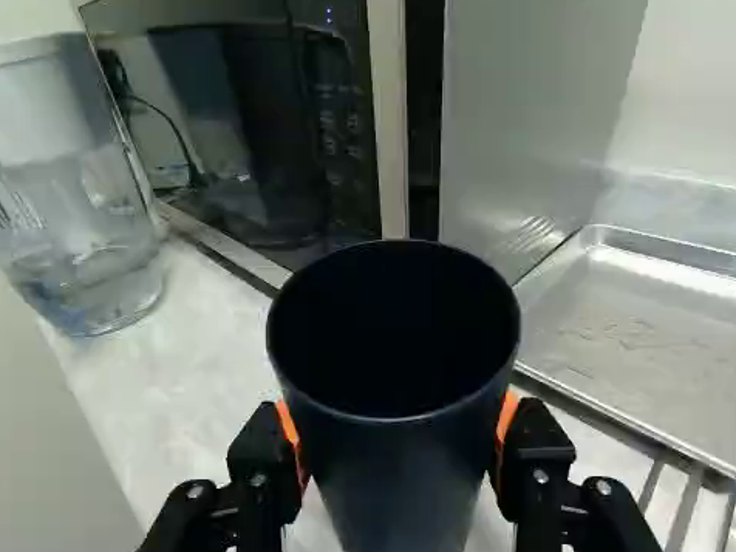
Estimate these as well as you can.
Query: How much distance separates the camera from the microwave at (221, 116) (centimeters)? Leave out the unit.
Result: 33.7
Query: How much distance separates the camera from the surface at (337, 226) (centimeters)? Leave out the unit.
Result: 27.3
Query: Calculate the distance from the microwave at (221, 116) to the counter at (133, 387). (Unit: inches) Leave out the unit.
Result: 10.0
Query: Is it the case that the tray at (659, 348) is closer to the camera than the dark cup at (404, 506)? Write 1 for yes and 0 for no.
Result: 0
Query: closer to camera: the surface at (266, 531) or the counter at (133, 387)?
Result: surface at (266, 531)
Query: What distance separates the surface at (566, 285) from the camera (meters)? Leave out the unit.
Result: 0.414
